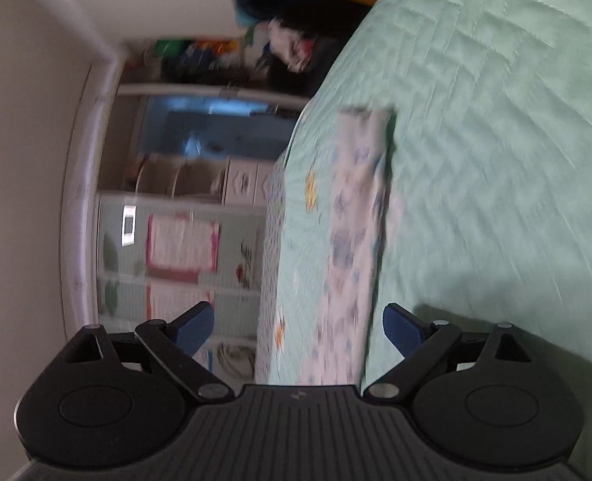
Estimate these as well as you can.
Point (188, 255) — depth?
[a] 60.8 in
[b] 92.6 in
b
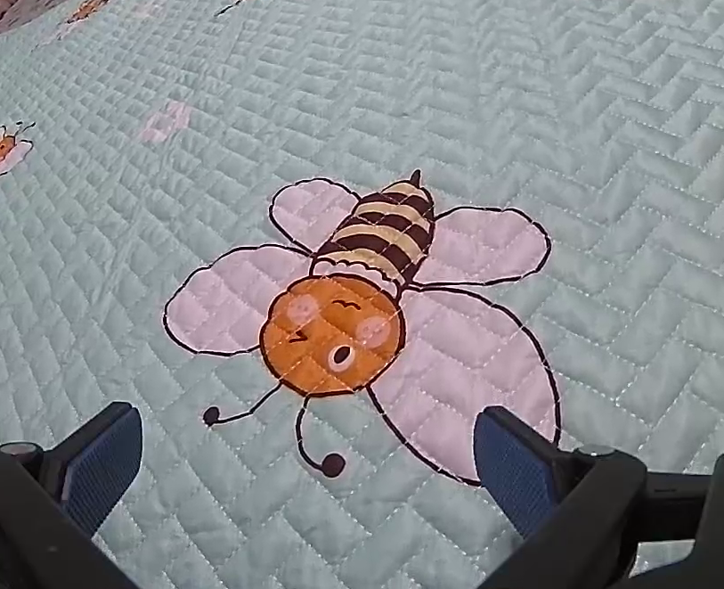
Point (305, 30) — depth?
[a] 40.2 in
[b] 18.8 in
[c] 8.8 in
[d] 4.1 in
b
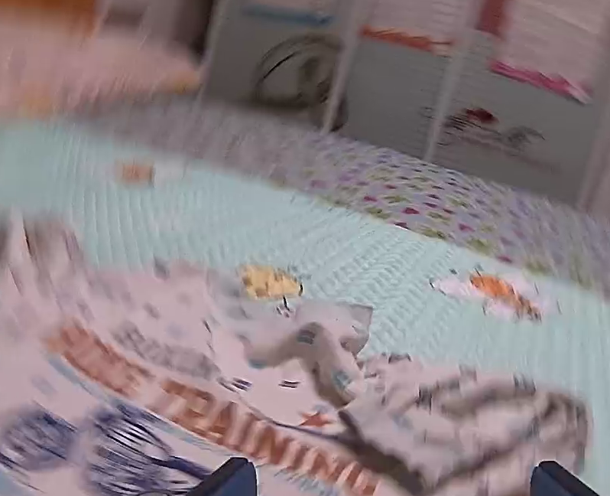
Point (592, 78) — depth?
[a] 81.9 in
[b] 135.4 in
a
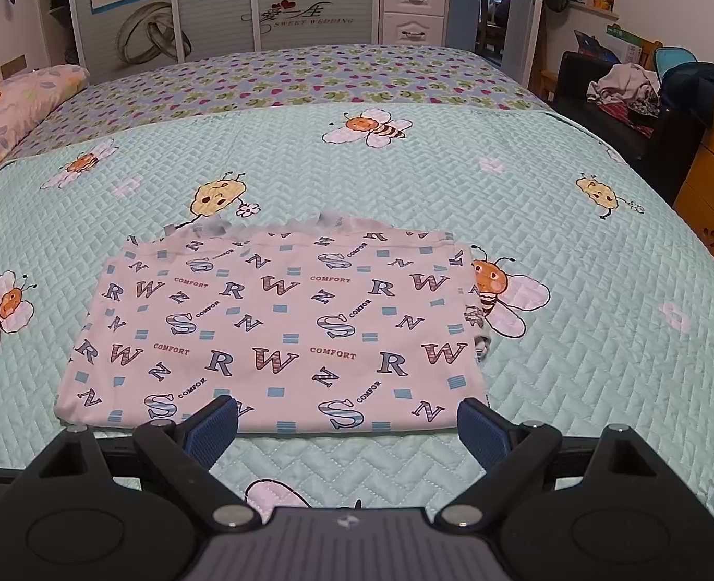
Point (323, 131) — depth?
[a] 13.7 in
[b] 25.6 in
b
